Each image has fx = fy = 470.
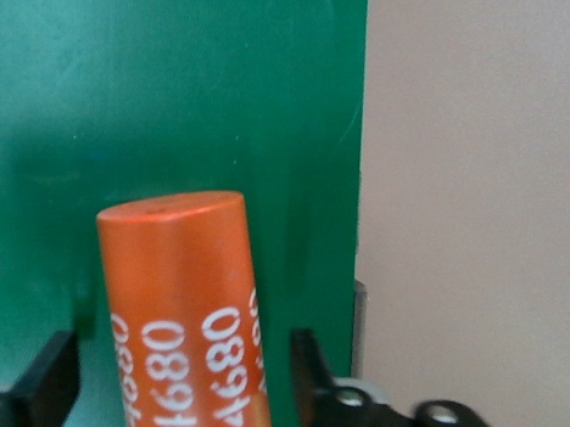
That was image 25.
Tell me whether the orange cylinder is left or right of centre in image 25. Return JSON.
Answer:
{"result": "left"}
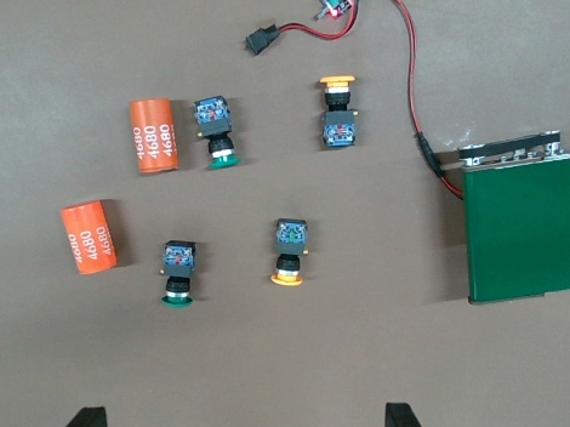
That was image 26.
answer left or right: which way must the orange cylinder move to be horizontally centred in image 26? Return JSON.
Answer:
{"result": "right"}
